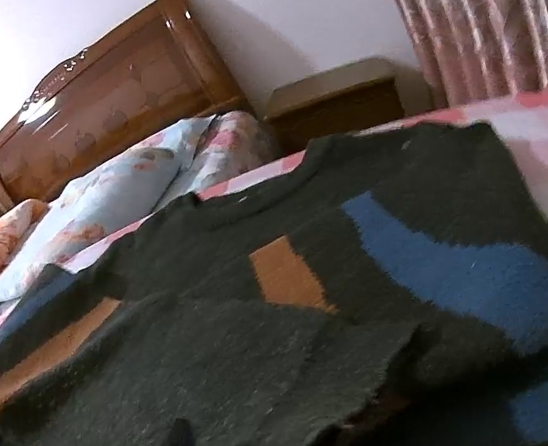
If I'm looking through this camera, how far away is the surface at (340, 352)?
approx. 13.1 cm
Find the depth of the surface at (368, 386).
approx. 11.1 cm
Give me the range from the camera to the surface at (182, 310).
approx. 19.9 cm
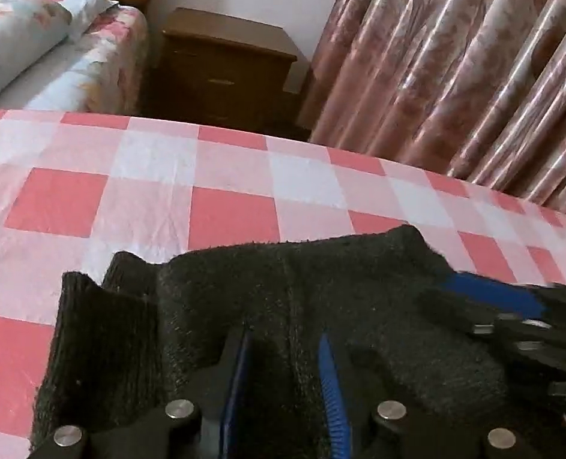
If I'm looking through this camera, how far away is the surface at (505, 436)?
approx. 5.9 cm
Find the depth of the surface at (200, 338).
approx. 11.9 cm
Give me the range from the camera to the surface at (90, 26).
approx. 88.2 cm
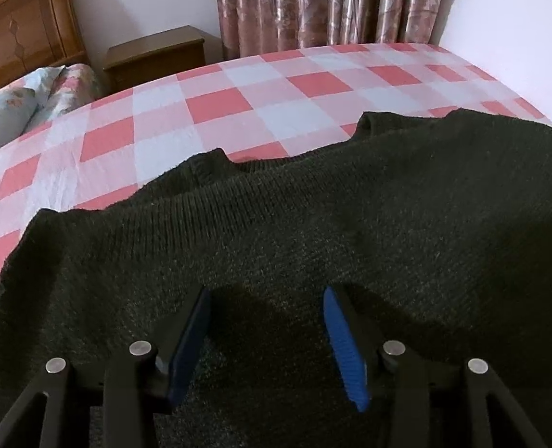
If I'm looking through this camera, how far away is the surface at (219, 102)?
approx. 26.8 cm
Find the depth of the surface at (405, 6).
approx. 37.8 cm
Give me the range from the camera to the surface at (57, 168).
approx. 21.6 cm
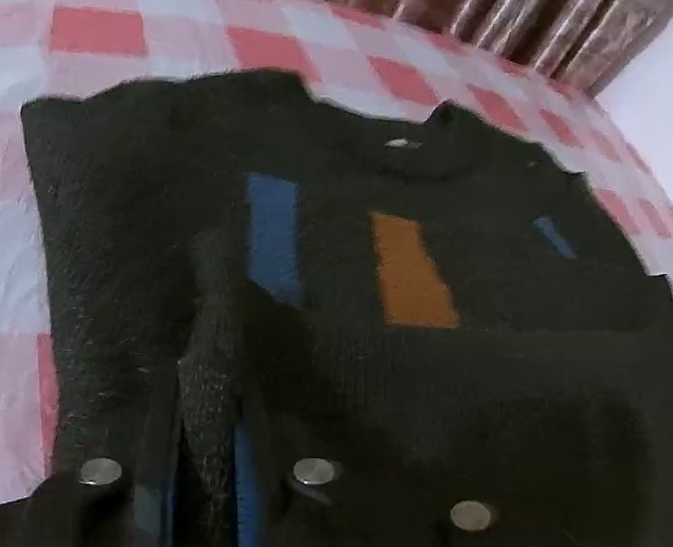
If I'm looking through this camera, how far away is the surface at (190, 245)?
approx. 16.1 cm
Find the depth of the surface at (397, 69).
approx. 37.7 cm
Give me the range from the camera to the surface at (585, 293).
approx. 27.6 cm
